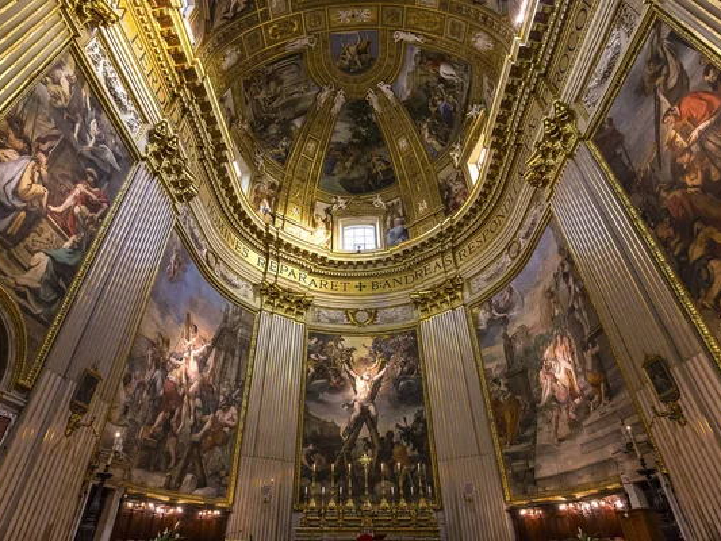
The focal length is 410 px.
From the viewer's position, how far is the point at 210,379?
12331 millimetres

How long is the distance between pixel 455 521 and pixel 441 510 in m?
0.50

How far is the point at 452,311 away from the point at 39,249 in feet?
41.3

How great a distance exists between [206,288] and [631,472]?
11.8 metres

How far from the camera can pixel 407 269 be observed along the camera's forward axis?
59.1 feet

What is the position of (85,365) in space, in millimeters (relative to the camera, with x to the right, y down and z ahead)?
(-5269, 1827, 7672)

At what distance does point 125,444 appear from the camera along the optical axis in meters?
9.00

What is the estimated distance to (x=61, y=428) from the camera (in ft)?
23.3

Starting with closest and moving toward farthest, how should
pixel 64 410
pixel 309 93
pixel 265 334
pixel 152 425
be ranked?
pixel 64 410 → pixel 152 425 → pixel 265 334 → pixel 309 93

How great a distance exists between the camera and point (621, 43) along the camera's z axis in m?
8.46

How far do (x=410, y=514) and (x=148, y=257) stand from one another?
34.4 feet

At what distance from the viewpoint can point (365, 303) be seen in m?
17.6

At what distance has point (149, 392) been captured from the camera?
9.99 metres

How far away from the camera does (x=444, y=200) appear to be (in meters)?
19.1

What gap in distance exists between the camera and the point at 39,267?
6.83 metres

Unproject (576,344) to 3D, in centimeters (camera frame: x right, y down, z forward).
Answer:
(521, 178, 1012)

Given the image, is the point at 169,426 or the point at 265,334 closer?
the point at 169,426

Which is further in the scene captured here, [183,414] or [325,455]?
[325,455]

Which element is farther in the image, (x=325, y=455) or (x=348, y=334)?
(x=348, y=334)

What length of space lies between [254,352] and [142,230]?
619 cm

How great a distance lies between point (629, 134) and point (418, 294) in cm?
947

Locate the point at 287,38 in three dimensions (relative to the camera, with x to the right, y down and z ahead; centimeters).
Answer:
(-295, -933, 1640)

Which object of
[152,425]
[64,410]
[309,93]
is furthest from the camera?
[309,93]
